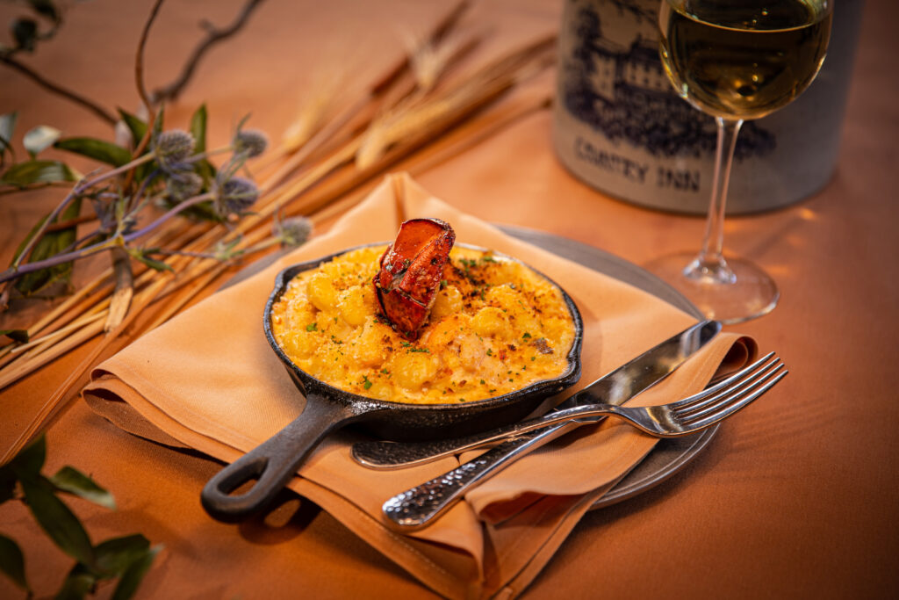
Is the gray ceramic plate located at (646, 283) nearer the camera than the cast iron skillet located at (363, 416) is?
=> no
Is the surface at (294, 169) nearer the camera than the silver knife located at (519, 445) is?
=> no
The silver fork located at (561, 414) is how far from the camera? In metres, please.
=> 0.585 m
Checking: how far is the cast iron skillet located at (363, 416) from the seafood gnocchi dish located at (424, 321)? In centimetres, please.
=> 6.6 cm
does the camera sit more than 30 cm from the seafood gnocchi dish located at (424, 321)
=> yes
